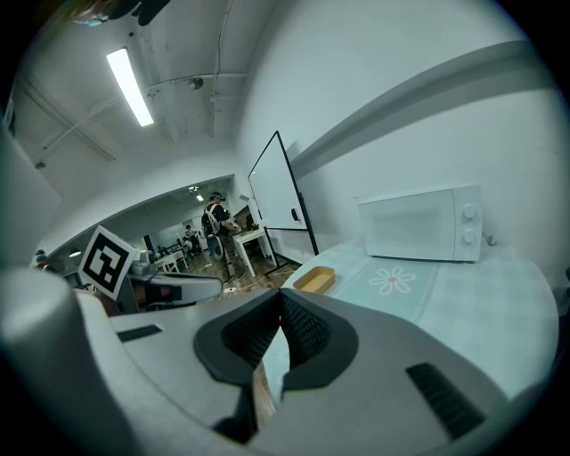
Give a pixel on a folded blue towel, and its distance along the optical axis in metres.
I don't see a folded blue towel.
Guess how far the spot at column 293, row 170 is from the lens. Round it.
I'd say 1.5 m.
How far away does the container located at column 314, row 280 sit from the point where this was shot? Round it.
Looks like 0.5 m.
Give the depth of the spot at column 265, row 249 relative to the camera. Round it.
3.1 m.
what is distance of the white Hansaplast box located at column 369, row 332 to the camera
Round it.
The camera can't see the white Hansaplast box from here.
